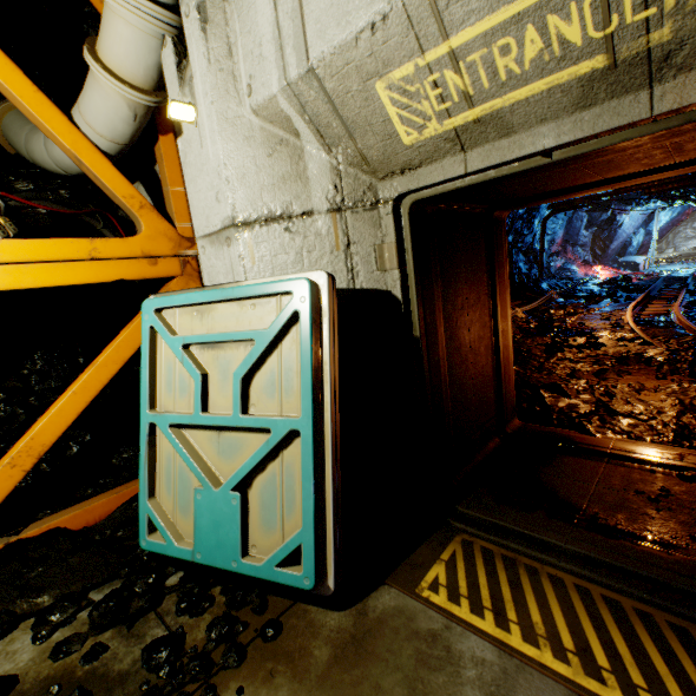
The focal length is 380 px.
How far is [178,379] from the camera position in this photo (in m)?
2.81

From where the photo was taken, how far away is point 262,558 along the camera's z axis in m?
2.42

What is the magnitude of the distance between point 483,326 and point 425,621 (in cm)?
253

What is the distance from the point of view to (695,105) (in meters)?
1.57

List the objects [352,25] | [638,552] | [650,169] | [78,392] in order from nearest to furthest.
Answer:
[352,25] → [638,552] → [650,169] → [78,392]

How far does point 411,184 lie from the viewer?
2479 mm

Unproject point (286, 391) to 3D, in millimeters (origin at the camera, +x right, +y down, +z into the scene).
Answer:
(-400, 275, 2424)

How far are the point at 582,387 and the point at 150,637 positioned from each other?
5143 mm

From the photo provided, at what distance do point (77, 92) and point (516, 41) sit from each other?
5.26 m

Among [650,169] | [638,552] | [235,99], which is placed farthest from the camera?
[650,169]

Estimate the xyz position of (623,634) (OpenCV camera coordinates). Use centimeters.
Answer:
(139, 144, 191)

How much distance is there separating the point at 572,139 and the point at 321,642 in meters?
2.96

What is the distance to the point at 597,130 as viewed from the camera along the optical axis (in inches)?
69.6

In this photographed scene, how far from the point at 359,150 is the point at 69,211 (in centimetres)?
315

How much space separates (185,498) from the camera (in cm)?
273

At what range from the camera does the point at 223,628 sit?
88.7 inches

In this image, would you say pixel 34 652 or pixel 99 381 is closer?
pixel 34 652

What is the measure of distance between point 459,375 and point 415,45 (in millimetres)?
2424

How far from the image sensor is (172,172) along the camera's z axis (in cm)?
389

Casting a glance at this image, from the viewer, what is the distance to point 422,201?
2.66 m

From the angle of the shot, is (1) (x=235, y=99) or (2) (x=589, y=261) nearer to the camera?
(1) (x=235, y=99)

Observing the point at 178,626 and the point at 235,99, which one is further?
the point at 235,99

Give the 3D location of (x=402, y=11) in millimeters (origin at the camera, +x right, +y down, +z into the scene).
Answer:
(255, -1576, 1760)
